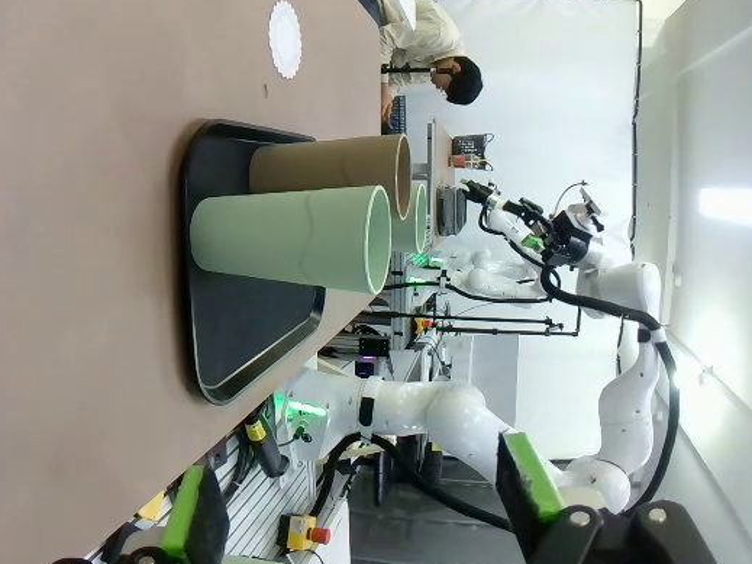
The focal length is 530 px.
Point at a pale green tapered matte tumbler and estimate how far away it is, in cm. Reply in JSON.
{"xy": [323, 235], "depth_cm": 37.0}
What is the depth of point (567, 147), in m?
3.151
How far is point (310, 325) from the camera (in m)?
0.736
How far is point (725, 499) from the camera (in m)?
2.341
